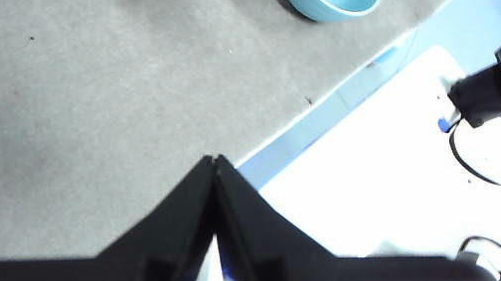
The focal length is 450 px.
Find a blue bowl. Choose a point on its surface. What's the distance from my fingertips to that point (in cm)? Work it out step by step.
Where the fingertips would meet: at (216, 187), depth ~ 12.3 cm
Blue bowl: at (346, 3), depth ~ 50.5 cm
Ahead = object depth - fingertip depth = 50.5 - 12.3 = 38.2 cm
Right of the fingertips ~ 14.8 cm
Down from the fingertips ~ -11.4 cm
Straight-line distance = sqrt(ahead**2 + right**2 + down**2) = sqrt(38.2**2 + 14.8**2 + (-11.4)**2) = 42.5 cm
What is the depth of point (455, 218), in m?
0.496
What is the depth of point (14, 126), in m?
0.340
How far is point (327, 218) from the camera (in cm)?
42.7
